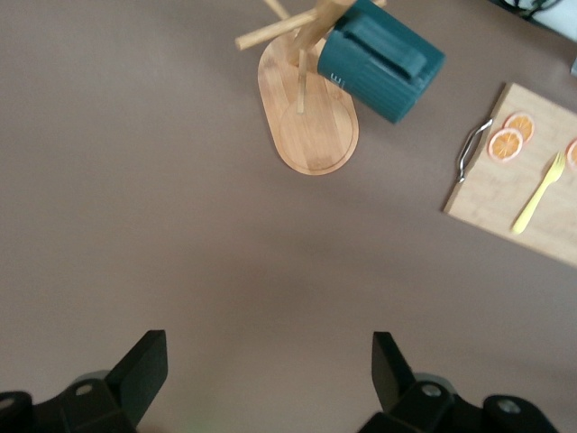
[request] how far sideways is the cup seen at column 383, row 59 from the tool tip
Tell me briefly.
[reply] From here, 9.4 cm right.
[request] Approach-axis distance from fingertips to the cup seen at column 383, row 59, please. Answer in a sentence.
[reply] I'd say 17.1 cm.
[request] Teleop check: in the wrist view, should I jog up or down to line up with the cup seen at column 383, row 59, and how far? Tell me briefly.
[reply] Looks like 19.5 cm up.
